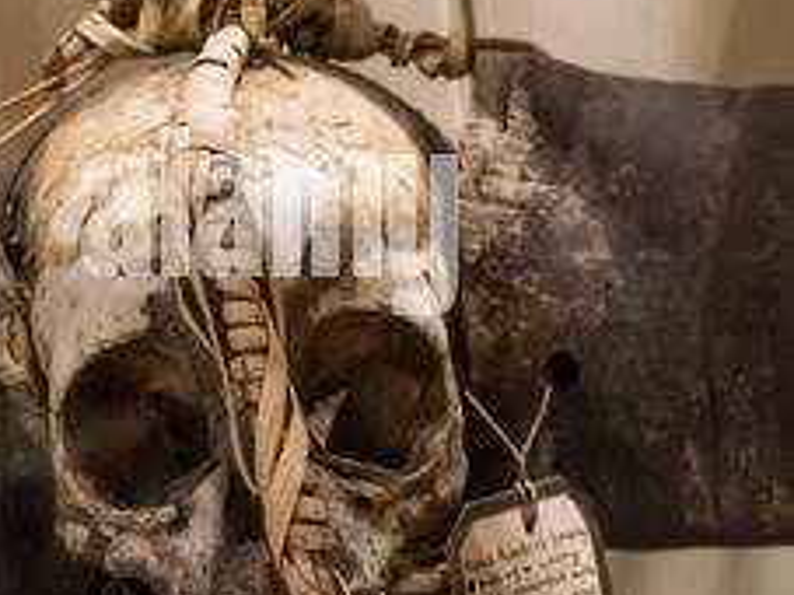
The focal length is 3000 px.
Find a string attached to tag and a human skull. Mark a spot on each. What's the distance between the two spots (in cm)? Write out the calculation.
String attached to tag: at (519, 449), depth ≈ 84.4 cm
Human skull: at (176, 390), depth ≈ 80.3 cm
Offset across the image ≈ 9.7 cm
Depth offset = 84.4 − 80.3 = 4.1 cm
Total distance = √(offset across the image² + depth offset²) = √(9.7² + 4.1²) = 10.5 cm
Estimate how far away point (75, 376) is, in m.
0.79
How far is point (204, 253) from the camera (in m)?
0.77
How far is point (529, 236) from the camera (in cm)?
85.3
